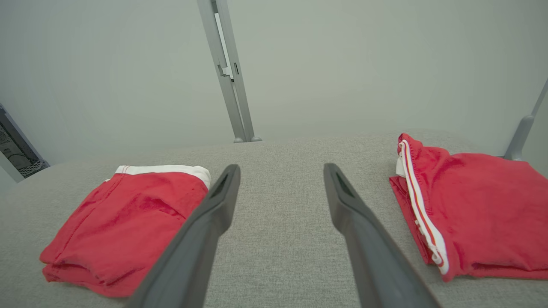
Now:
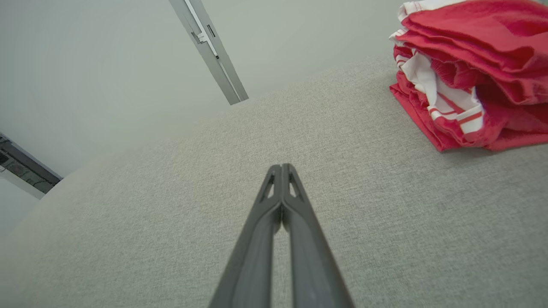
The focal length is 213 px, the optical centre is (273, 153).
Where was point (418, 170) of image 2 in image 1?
hidden
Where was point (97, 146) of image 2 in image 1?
[90, 140]
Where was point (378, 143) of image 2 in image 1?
hidden
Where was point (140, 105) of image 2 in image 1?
[147, 113]
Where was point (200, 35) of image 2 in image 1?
[225, 69]
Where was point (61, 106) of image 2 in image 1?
[69, 93]
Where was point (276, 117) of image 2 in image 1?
[279, 175]
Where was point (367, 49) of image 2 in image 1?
[372, 120]
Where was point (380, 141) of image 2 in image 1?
hidden
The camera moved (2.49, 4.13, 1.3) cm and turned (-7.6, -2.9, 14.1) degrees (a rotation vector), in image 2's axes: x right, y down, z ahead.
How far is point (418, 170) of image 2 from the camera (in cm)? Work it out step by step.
In image 1: hidden, so can't triangulate
Estimated depth ≈ 18.8 cm
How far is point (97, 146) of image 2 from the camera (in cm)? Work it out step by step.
In image 1: (90, 140)
Lens distortion: small
Without the rotation = (90, 140) rotated by (7.6, 2.9, -14.1) degrees = (106, 155)
Disparity in x = 106 - 97 = 9 px, too small to triangulate
Estimated depth ≈ 90.3 cm
